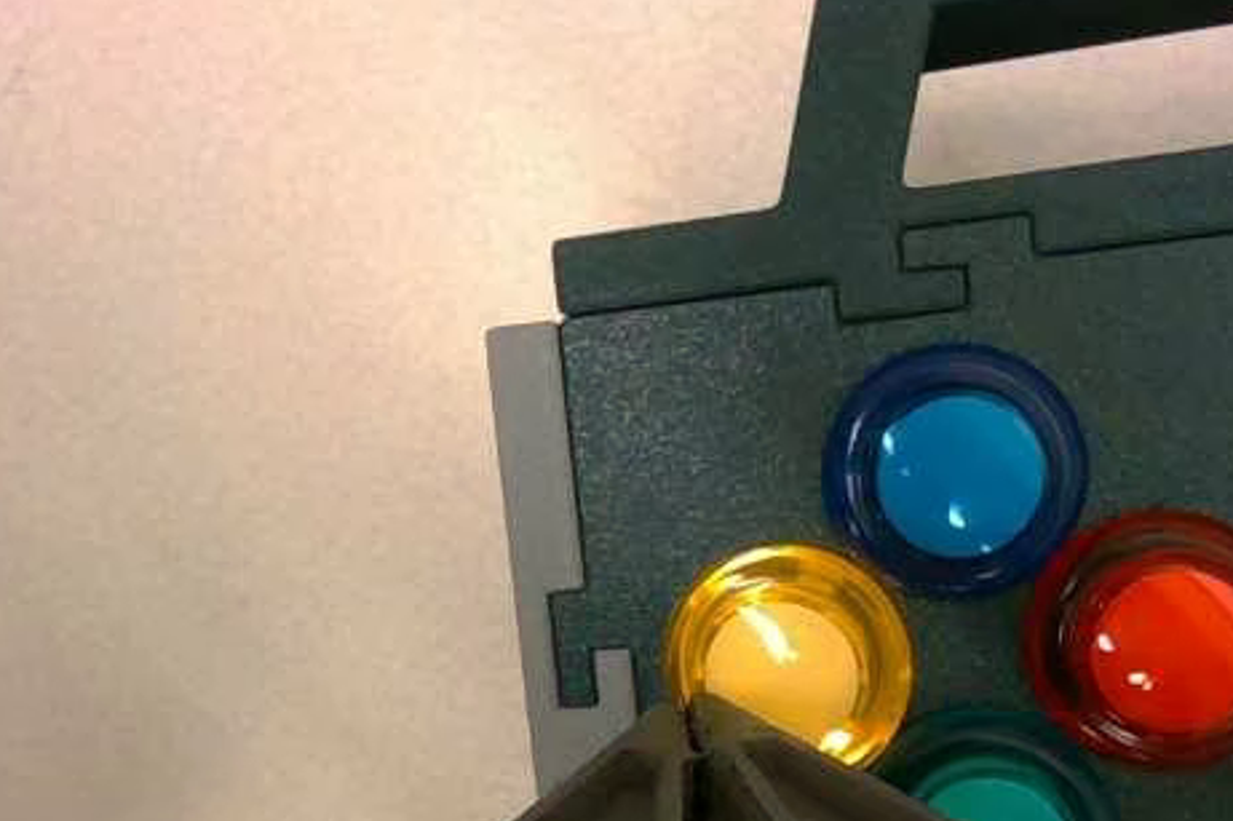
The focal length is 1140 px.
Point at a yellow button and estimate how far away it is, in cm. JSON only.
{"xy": [790, 651], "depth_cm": 14.8}
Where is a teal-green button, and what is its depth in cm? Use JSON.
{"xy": [1004, 803], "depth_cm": 14.4}
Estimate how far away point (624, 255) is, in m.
0.15
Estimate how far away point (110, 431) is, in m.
0.26
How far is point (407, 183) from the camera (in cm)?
24.4
